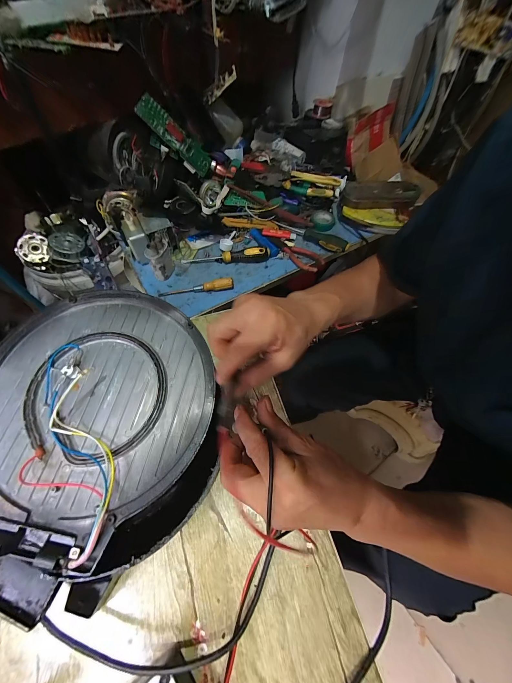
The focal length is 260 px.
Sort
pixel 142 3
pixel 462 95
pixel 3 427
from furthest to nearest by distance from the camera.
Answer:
1. pixel 462 95
2. pixel 142 3
3. pixel 3 427

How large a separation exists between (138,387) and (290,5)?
3.177 ft

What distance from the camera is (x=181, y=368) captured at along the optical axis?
368mm

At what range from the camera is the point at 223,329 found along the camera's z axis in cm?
24.9

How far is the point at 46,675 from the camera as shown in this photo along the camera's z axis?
11.55 inches

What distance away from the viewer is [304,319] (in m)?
0.274

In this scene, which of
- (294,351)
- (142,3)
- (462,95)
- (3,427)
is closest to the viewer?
(294,351)

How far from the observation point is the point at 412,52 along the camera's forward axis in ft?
2.638

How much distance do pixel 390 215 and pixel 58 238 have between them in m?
0.859

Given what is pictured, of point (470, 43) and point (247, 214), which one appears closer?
point (247, 214)

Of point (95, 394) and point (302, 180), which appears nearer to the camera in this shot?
point (95, 394)

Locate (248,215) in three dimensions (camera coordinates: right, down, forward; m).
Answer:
(-0.020, -0.316, 0.653)

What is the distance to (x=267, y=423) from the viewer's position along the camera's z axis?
240 mm

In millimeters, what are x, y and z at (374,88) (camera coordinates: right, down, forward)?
(381, -813, 831)

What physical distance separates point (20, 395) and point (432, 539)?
19.73 inches

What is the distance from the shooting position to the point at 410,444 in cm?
78.0

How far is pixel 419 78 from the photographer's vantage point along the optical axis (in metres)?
0.853

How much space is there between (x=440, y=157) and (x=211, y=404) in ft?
4.594

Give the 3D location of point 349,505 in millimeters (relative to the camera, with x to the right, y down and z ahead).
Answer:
(77, 136, 215)

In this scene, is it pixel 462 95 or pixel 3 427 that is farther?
pixel 462 95

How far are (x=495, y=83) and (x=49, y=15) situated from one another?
4.127 feet

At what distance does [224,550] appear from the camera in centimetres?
34.1

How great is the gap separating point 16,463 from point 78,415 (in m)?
0.083
